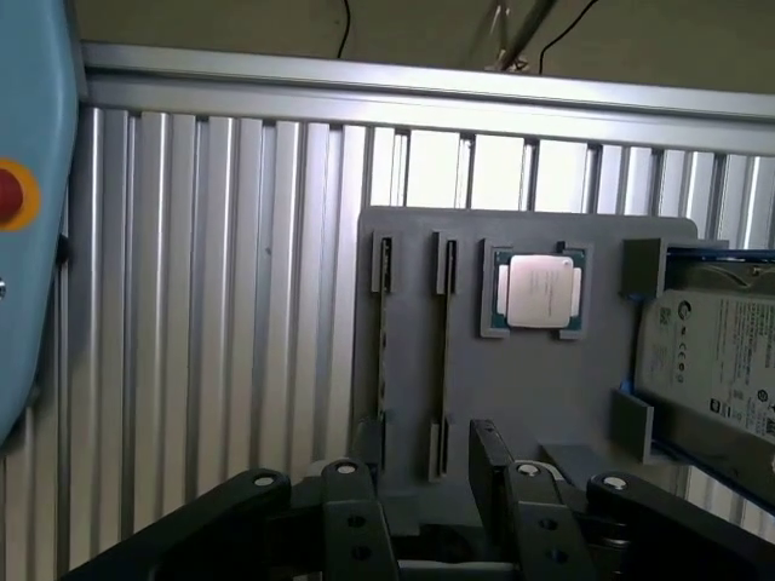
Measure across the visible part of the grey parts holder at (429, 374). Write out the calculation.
Actual span ~ 17.0 cm
Opposite edges: (354, 363), (628, 373)
Apparent span = sqrt((628 - 354)**2 + (373 - 363)**2) = 274 px
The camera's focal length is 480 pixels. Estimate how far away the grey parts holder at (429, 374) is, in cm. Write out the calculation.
Depth = focal length * actual span / apparent span = 480 * 17.0 / 274 = 29.8 cm
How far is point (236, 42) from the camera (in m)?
1.082
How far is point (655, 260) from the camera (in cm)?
25.5
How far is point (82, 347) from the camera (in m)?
0.291
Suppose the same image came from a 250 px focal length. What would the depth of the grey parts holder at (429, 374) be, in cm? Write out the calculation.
Depth = focal length * actual span / apparent span = 250 * 17.0 / 274 = 15.5 cm
